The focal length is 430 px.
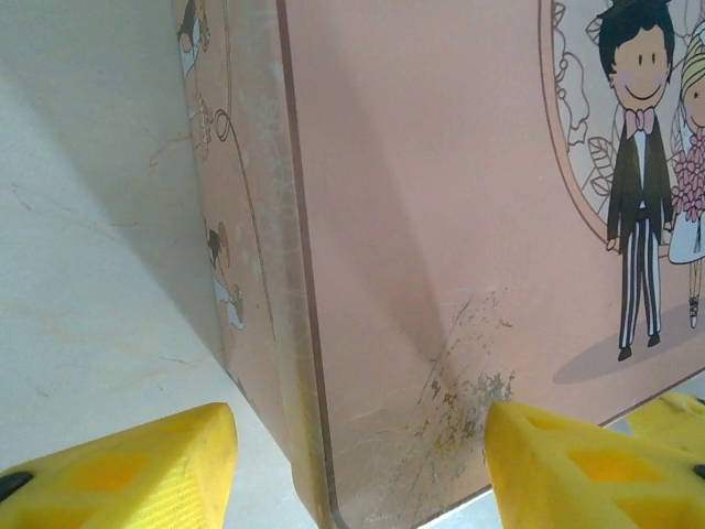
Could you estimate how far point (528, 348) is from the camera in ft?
0.331

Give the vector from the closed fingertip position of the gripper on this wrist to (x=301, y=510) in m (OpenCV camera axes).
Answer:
(-0.023, 0.066, 0.083)

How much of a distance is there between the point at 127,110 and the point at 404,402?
0.118 m

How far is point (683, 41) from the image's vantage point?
0.117 m

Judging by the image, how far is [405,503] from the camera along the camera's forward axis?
89 mm

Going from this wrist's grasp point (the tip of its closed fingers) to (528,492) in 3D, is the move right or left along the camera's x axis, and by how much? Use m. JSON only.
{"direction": "right", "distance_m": 0.028}

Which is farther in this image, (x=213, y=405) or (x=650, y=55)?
(x=650, y=55)

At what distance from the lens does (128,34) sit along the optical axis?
129 mm

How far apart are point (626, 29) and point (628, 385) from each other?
0.313ft

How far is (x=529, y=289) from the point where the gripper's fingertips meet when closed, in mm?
49

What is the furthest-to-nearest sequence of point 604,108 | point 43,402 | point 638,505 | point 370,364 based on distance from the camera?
point 43,402, point 604,108, point 370,364, point 638,505

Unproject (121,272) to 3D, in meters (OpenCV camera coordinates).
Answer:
(-0.073, 0.003, 0.135)

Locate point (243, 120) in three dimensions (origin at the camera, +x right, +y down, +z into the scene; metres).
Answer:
(-0.021, -0.027, 0.083)

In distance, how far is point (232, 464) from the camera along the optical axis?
9.4cm

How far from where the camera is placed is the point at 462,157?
0.276 ft

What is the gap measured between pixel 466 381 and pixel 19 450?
0.431 feet

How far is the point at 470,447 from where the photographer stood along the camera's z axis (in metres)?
0.096

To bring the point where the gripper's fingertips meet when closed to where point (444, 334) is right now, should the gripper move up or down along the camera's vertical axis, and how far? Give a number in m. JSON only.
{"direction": "up", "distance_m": 0.021}

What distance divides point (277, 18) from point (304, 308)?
0.046 m

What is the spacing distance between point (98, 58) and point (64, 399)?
4.05 inches

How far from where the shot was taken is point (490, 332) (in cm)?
9.4

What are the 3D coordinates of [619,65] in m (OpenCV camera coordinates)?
(0.065, -0.048, 0.105)

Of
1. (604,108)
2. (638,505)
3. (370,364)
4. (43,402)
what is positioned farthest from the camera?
(43,402)

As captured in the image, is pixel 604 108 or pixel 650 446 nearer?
pixel 650 446

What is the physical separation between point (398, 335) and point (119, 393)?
0.345ft

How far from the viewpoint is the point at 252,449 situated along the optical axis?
163 mm

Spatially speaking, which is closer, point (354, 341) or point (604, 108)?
point (354, 341)
